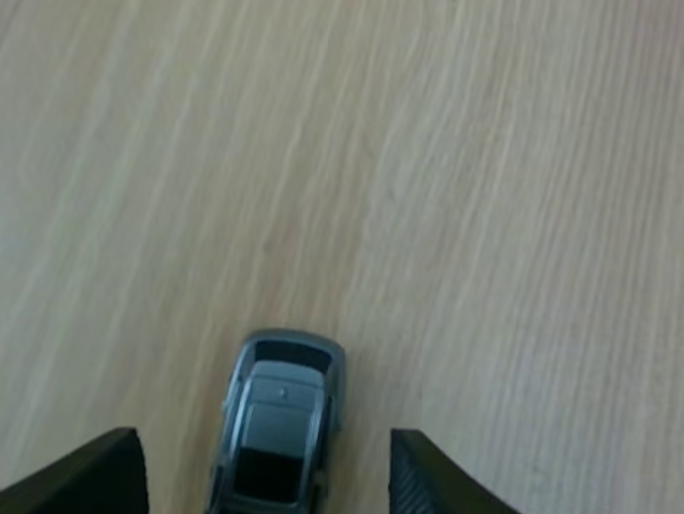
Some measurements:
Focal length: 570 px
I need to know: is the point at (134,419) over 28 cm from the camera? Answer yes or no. No
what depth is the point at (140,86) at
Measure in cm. Approximately 15.5 cm
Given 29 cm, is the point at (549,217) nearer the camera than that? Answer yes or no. Yes
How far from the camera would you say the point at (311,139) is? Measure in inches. Approximately 6.2 in
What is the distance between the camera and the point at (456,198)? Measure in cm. Approximately 15.8 cm
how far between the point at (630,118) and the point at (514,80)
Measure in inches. Approximately 1.4 in
